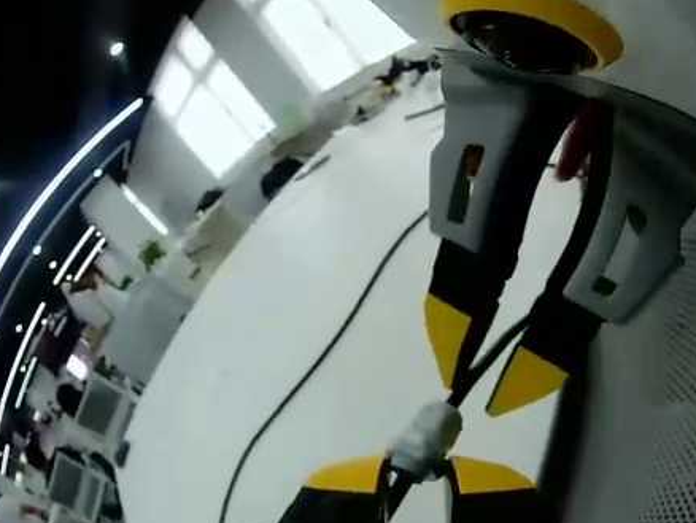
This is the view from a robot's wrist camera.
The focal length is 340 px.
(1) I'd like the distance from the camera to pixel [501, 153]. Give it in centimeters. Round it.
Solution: 8 cm.
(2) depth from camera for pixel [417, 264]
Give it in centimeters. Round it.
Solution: The depth is 45 cm.
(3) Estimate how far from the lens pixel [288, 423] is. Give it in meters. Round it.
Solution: The camera is 0.39 m from pixel [288, 423].
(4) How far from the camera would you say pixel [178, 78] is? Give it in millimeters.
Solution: 3000 mm or so.
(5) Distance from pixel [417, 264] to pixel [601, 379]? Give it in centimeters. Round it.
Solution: approx 29 cm
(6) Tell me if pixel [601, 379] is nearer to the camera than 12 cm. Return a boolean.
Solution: False
